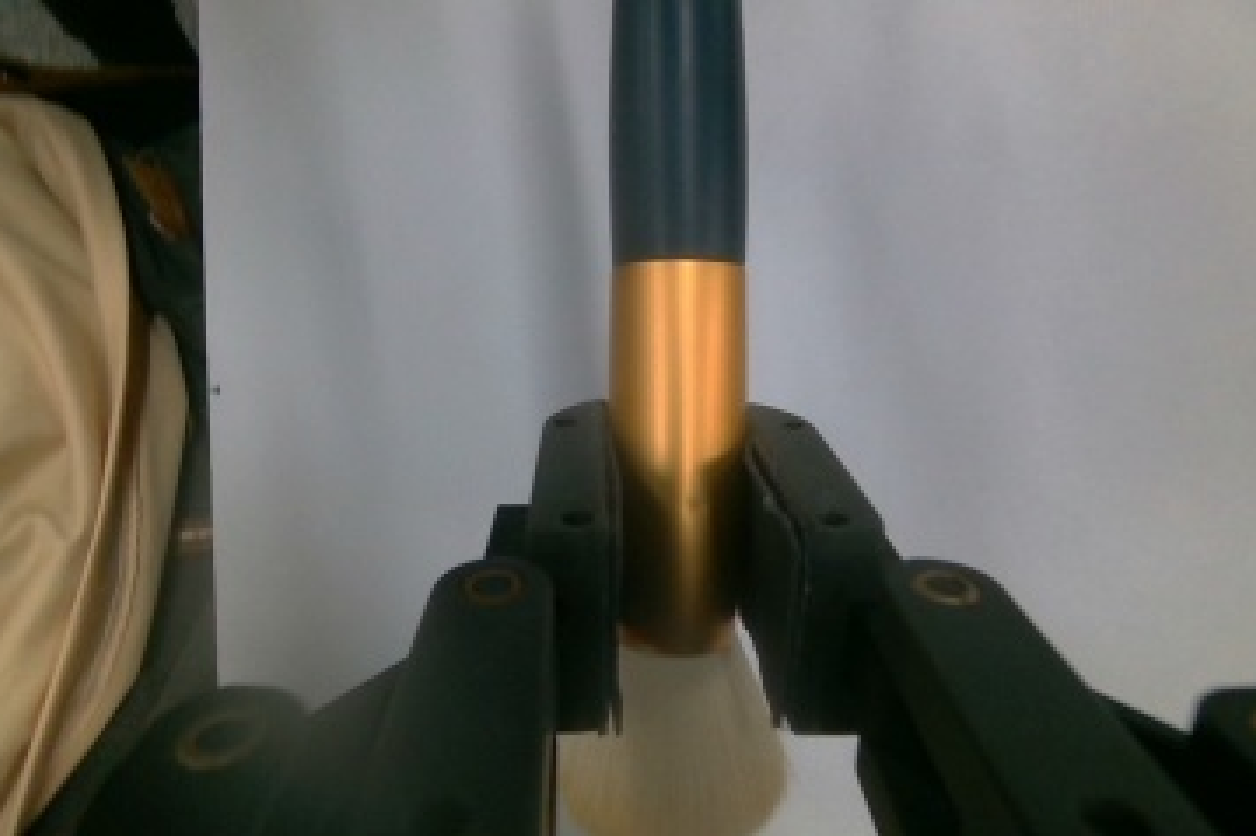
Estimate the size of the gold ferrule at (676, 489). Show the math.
Physical span ~ 4.0 cm
Endpoints: (676, 260), (676, 652)
Span in pixels = 652 - 260 = 392 px
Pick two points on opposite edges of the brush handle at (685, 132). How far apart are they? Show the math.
Physical span ~ 1.3 cm
Endpoints: (610, 132), (743, 132)
Span in pixels = 743 - 610 = 133 px
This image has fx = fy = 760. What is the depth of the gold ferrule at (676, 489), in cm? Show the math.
Depth = focal length * physical span / span in pixels = 760 * 4.0 / 392 = 7.8 cm
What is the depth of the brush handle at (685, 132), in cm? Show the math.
Depth = focal length * physical span / span in pixels = 760 * 1.3 / 133 = 7.4 cm
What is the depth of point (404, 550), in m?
0.179
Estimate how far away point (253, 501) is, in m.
0.183
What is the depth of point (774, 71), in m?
0.192
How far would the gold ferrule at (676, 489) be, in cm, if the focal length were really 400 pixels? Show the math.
Depth = focal length * physical span / span in pixels = 400 * 4.0 / 392 = 4.1 cm
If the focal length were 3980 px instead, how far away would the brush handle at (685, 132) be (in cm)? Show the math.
Depth = focal length * physical span / span in pixels = 3980 * 1.3 / 133 = 38.9 cm
